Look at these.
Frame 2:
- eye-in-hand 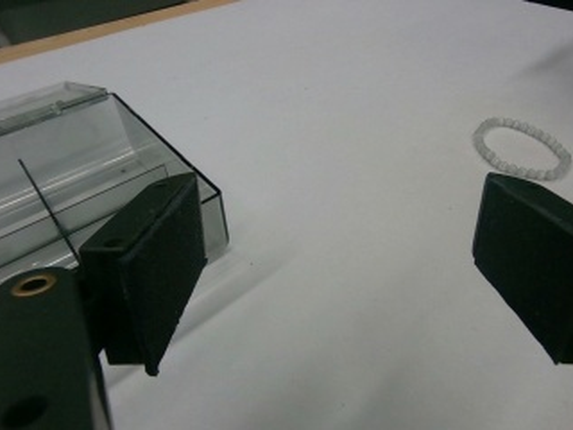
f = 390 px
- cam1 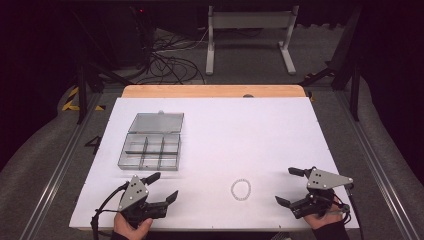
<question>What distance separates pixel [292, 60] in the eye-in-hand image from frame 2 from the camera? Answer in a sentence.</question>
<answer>Looking through the camera, pixel [292, 60] in the eye-in-hand image from frame 2 is about 37.6 centimetres away.</answer>
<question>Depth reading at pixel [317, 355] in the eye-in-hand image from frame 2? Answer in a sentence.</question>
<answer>Looking through the camera, pixel [317, 355] in the eye-in-hand image from frame 2 is about 16.5 centimetres away.</answer>
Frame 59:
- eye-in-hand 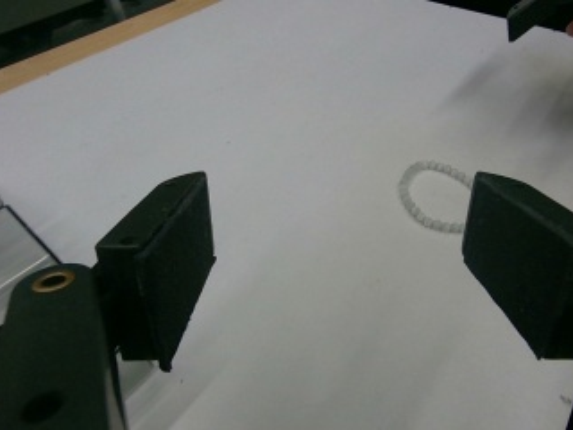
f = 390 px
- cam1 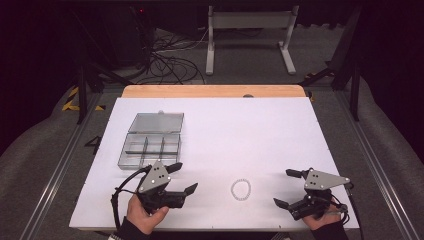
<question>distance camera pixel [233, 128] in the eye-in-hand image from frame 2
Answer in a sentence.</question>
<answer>Seen from the camera, pixel [233, 128] in the eye-in-hand image from frame 2 lies at a depth of 29.5 centimetres.</answer>
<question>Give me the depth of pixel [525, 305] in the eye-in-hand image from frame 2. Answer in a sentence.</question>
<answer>Pixel [525, 305] in the eye-in-hand image from frame 2 appears at a camera distance of 8.5 centimetres.</answer>
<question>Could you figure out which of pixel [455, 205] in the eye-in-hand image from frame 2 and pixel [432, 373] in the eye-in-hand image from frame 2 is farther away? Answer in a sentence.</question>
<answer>Of pixel [455, 205] in the eye-in-hand image from frame 2 and pixel [432, 373] in the eye-in-hand image from frame 2, the camera is farther from pixel [455, 205] in the eye-in-hand image from frame 2.</answer>
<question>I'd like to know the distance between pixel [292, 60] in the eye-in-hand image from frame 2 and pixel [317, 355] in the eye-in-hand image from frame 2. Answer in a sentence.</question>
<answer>The straight-line distance between pixel [292, 60] in the eye-in-hand image from frame 2 and pixel [317, 355] in the eye-in-hand image from frame 2 is 29.7 centimetres.</answer>
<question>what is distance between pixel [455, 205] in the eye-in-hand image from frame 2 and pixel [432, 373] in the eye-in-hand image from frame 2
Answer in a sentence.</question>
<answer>The real-world distance between pixel [455, 205] in the eye-in-hand image from frame 2 and pixel [432, 373] in the eye-in-hand image from frame 2 is approximately 10.8 centimetres.</answer>
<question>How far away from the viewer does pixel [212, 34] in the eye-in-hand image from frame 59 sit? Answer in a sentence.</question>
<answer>Measured from the camera, pixel [212, 34] in the eye-in-hand image from frame 59 is 45.8 centimetres away.</answer>
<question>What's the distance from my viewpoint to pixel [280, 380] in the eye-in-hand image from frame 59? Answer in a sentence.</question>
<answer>The camera sees pixel [280, 380] in the eye-in-hand image from frame 59 at a depth of 19.5 centimetres.</answer>
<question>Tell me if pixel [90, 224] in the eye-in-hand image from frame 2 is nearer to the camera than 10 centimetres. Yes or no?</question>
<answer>No</answer>
